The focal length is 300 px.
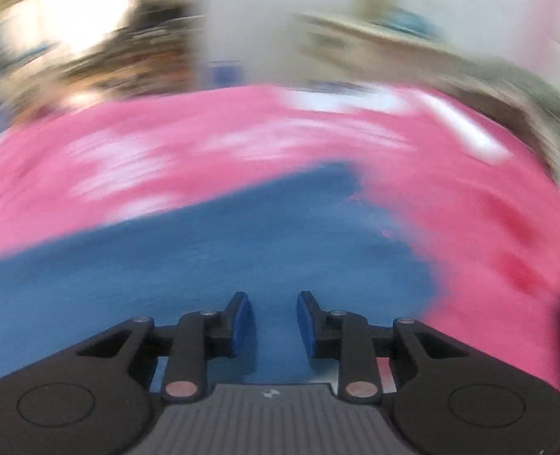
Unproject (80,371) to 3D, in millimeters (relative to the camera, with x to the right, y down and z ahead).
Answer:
(-45, 32, 52)

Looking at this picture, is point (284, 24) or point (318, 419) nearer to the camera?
point (318, 419)

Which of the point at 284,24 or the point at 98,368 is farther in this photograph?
the point at 284,24

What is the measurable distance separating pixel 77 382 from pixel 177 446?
0.03 m

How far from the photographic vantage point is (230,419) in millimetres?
46

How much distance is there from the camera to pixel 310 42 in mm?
1047

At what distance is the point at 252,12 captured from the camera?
935mm

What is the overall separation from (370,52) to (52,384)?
983 mm

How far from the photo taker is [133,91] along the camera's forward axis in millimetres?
1526

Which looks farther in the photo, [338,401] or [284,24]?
[284,24]

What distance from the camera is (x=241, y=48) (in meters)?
1.02

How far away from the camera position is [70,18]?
165.4cm

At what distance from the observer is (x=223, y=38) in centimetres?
98.1

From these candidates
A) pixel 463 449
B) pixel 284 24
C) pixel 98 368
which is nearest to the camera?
pixel 463 449

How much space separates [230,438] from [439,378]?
45 mm

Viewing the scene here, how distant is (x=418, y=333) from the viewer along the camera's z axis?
7.9cm

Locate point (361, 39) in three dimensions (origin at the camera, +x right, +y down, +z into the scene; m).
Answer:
(0.255, -0.582, 0.795)

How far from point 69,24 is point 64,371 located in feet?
9.70

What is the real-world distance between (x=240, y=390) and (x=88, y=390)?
33 mm

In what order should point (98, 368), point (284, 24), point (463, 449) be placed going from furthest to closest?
point (284, 24)
point (98, 368)
point (463, 449)

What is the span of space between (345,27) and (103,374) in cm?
109.0

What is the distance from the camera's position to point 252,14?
939mm

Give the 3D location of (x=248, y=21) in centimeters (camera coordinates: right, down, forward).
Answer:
(-11.4, -77.4, 95.4)
